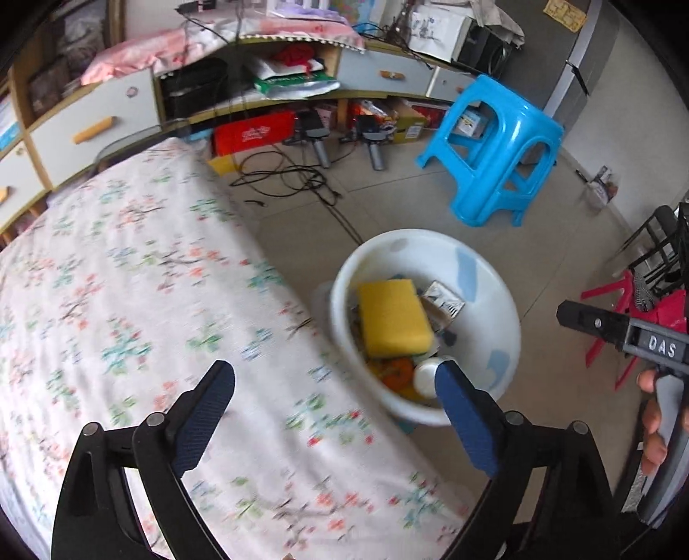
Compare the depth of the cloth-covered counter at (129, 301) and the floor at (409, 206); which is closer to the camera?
cloth-covered counter
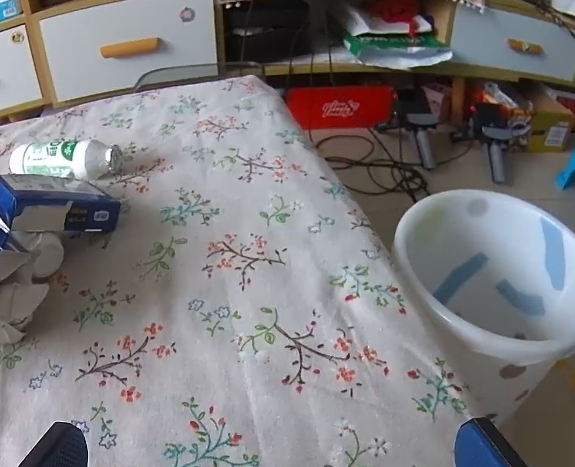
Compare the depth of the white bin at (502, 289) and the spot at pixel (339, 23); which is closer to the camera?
white bin at (502, 289)
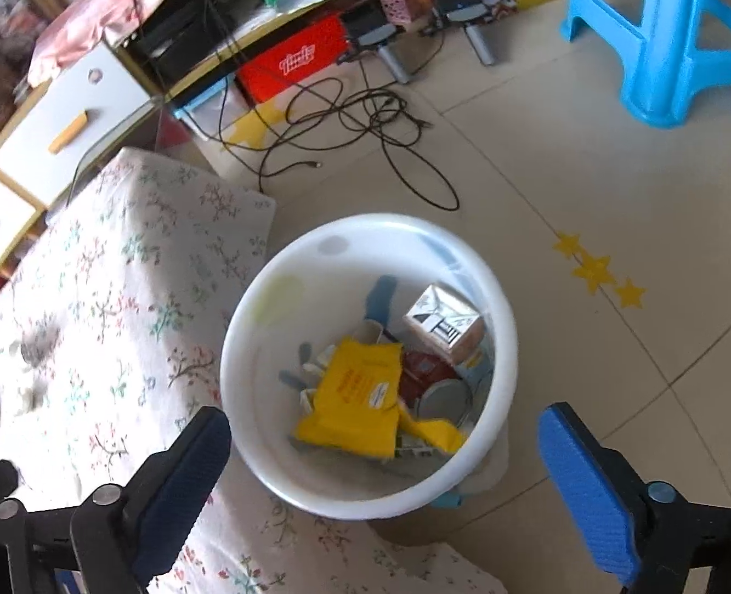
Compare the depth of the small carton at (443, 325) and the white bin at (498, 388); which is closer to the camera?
white bin
